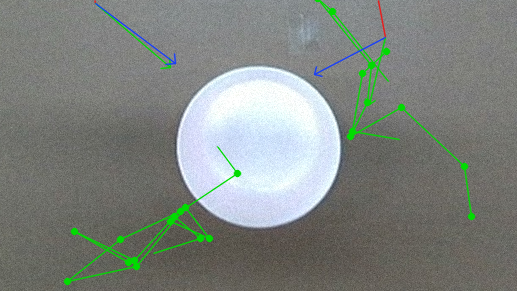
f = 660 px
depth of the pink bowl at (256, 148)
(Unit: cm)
52.5

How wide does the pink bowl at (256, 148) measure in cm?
12.3

